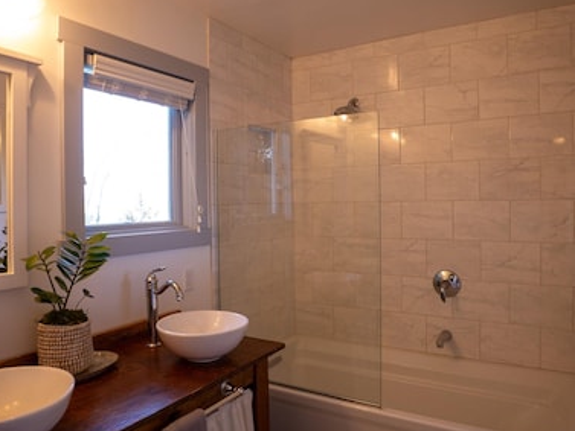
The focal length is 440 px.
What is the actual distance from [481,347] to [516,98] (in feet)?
5.09

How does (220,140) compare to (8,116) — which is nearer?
(8,116)

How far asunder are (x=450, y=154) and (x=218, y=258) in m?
1.61

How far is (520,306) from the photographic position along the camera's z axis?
271 cm

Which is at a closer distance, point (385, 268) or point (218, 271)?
point (218, 271)

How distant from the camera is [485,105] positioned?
2.76 m

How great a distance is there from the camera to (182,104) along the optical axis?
238 cm

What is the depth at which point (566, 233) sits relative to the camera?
8.50ft

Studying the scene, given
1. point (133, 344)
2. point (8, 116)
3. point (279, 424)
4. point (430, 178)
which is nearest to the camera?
point (8, 116)

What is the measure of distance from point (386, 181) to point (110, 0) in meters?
2.00

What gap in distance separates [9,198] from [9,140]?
0.70 ft

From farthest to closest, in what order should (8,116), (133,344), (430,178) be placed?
(430,178), (133,344), (8,116)

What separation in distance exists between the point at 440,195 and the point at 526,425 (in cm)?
137

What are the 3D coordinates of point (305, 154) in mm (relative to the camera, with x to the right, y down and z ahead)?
(106, -369, 2645)

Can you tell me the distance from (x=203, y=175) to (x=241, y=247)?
20.7 inches

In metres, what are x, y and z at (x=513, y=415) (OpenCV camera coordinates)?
(1.22, 1.08, 2.45)

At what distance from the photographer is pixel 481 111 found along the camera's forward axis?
2.77 m

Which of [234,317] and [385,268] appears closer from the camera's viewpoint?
[234,317]

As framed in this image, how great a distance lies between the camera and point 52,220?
174cm

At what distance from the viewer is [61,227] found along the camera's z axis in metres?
1.76

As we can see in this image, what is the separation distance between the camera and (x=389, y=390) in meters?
2.74

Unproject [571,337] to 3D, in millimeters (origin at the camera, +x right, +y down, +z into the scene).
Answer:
(1623, 697, 2595)

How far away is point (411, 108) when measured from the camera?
9.75ft
